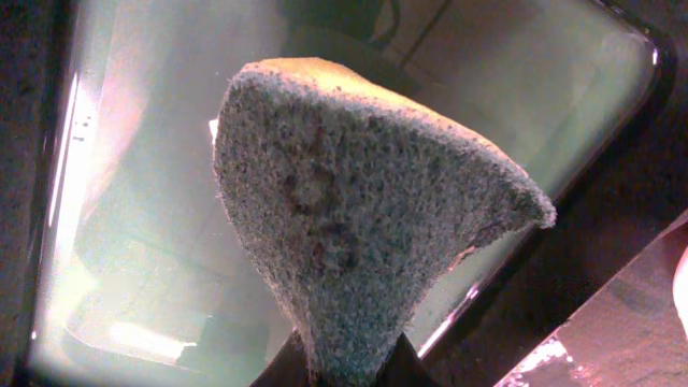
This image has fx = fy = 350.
1. depth of the spot at [424, 94]
roughly 4.8in
2. which one is more distant the spot at [223, 284] or the spot at [188, 23]
the spot at [223, 284]
3. Depth comparison between the spot at [70, 264] and the spot at [307, 55]: which is farther?
the spot at [70, 264]
